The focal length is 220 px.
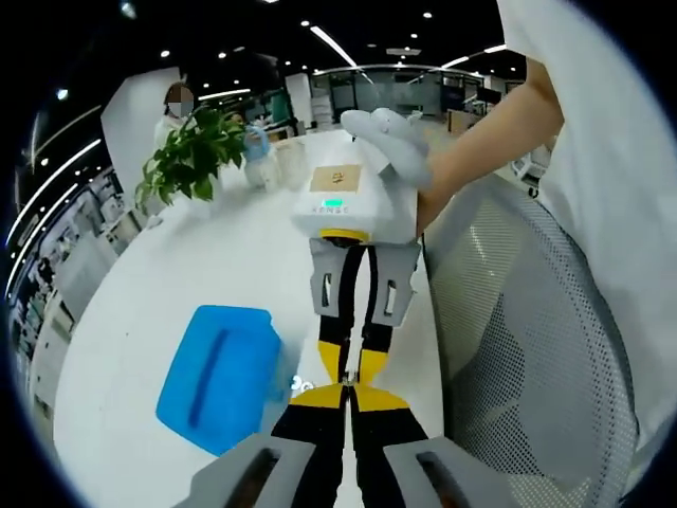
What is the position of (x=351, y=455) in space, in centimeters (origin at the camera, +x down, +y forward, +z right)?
(17.2, 16.4, 0.1)

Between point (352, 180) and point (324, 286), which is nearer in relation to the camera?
point (352, 180)

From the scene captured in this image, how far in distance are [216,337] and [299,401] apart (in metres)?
0.254

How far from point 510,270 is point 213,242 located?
0.580m

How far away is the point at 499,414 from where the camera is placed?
147 millimetres

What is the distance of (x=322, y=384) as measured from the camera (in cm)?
22.2

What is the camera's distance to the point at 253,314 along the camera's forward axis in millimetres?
238

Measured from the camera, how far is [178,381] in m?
0.186

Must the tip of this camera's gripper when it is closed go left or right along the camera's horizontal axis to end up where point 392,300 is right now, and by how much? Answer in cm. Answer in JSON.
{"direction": "right", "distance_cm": 2.8}

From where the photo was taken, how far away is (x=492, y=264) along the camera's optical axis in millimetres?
227

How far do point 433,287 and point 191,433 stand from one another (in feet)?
1.283

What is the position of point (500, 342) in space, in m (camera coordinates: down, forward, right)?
(0.069, 0.189, 0.157)

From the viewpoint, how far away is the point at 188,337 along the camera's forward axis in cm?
22.1

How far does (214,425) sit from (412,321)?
27.8cm

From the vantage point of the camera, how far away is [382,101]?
419.4cm

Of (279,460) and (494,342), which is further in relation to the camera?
(494,342)

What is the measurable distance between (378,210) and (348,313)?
10.6cm

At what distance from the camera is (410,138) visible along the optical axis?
8.8 centimetres

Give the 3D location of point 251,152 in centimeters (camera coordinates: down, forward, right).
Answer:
(-40.2, 59.5, -32.6)

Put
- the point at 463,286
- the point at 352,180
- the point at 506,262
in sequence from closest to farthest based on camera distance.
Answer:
the point at 352,180 → the point at 506,262 → the point at 463,286

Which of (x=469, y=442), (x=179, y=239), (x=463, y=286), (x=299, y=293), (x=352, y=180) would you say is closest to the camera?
(x=352, y=180)

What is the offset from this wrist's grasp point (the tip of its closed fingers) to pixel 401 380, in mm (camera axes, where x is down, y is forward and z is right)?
(52, 100, 50)

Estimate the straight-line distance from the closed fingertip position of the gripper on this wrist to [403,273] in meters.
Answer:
0.081

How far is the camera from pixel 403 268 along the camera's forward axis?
0.516ft

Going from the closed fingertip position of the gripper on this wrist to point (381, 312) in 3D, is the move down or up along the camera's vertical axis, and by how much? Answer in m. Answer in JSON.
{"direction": "up", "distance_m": 0.031}

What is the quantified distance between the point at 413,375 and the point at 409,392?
20mm

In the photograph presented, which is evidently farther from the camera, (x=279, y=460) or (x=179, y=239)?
(x=179, y=239)
